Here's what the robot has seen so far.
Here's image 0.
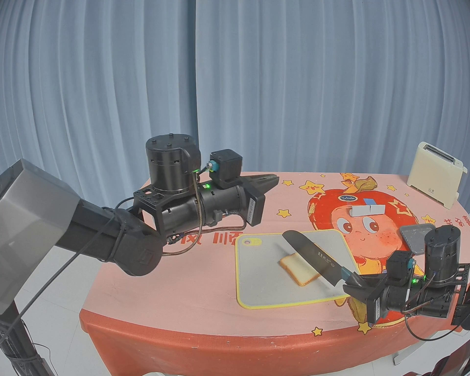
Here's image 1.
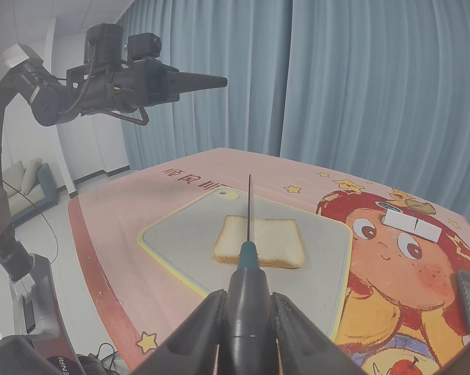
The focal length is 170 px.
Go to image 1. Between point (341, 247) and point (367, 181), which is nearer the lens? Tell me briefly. Point (341, 247) is nearer.
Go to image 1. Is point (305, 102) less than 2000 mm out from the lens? Yes
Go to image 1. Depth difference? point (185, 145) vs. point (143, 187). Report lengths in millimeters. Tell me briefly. Depth difference is 1323 mm.
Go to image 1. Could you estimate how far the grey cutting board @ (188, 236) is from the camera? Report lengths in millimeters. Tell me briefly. Looks like 211 mm.
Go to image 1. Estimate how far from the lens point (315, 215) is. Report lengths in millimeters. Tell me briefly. Roughly 244 mm.
